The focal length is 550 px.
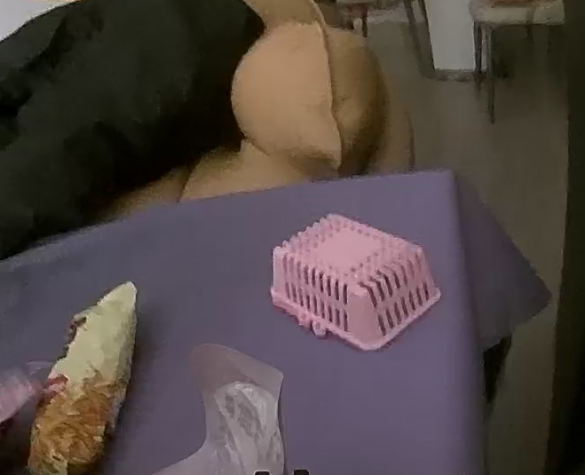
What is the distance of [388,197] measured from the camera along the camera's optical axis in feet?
1.349

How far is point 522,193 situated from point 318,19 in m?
0.939

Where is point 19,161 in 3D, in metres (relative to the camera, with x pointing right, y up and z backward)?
(-0.298, 0.096, -0.555)

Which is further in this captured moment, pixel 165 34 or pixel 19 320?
pixel 165 34

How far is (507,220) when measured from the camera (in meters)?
1.472

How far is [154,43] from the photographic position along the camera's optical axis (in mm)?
697

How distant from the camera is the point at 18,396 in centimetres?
24.5

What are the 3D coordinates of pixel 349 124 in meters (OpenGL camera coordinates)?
(0.055, 0.111, -0.526)

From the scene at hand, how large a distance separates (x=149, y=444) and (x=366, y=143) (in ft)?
1.270

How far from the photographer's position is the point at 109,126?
0.603 m

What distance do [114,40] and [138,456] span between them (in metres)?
0.649

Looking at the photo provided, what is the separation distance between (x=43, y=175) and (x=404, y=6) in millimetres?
2931

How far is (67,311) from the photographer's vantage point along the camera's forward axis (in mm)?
391

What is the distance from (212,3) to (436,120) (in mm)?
1667

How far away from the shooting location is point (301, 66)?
548 mm

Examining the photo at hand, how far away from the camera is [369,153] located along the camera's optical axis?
0.557 meters

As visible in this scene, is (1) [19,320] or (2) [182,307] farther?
(1) [19,320]

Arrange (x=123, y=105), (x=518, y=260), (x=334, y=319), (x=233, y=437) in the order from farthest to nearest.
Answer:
(x=123, y=105)
(x=518, y=260)
(x=334, y=319)
(x=233, y=437)

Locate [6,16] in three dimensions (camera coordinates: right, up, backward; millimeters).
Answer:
(-1290, 1101, -2178)

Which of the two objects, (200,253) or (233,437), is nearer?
(233,437)

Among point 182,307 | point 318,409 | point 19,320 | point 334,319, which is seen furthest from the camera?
point 19,320

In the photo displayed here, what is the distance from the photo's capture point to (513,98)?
2.324 meters

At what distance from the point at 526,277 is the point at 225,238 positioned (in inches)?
10.52
